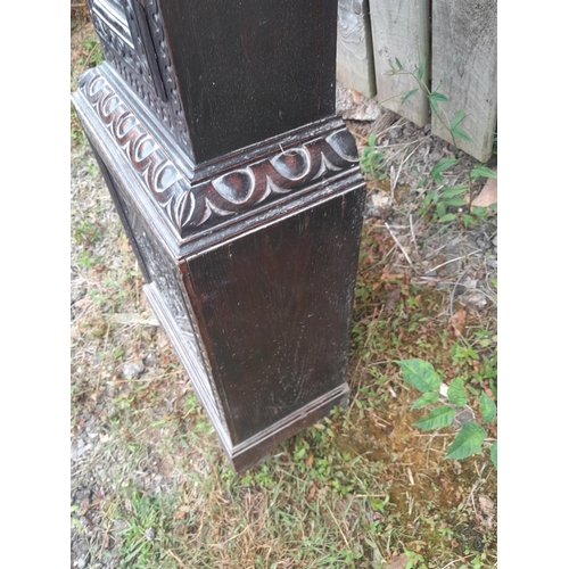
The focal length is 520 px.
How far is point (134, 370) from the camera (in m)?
1.782
